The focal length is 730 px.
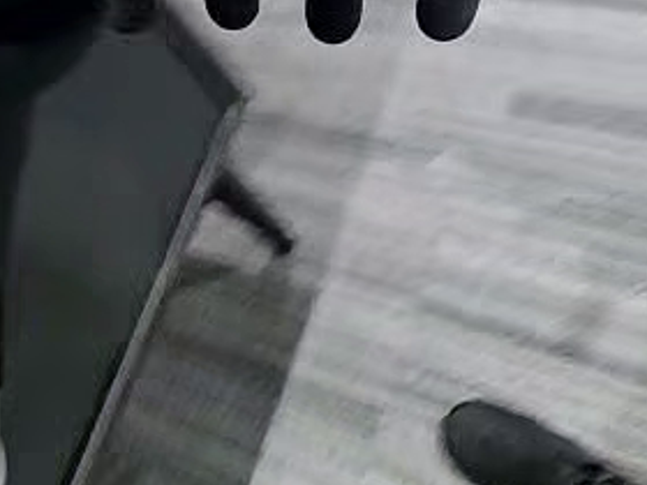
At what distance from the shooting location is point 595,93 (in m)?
0.65

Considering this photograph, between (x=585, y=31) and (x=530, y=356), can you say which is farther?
(x=585, y=31)

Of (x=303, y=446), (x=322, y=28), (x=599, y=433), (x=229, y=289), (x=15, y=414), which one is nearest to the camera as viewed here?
(x=322, y=28)

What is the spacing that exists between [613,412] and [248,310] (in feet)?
1.01

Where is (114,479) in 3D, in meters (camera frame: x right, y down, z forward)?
(-0.187, 0.210, 0.659)

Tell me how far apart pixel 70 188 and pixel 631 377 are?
1.409 ft

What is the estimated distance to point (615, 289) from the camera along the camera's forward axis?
587 millimetres

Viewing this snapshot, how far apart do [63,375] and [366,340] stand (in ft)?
1.02

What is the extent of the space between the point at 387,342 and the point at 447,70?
26.8 centimetres

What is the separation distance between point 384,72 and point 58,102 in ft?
1.48

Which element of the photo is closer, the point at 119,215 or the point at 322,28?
the point at 322,28

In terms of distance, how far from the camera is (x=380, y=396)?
61.2cm

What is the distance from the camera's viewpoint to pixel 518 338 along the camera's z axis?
596 millimetres

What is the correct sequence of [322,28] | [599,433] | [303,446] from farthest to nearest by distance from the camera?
[303,446], [599,433], [322,28]

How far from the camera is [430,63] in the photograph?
2.318 ft

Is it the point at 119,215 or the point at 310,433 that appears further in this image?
the point at 310,433

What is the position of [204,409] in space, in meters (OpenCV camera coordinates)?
(-0.106, 0.147, 0.655)

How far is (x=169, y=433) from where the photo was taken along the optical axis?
0.66 metres

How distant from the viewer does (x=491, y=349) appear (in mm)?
599

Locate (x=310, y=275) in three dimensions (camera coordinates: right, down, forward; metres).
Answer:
(-0.011, 0.030, 0.668)

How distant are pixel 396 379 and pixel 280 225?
6.34 inches

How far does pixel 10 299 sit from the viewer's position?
326 mm

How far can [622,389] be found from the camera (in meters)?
0.56
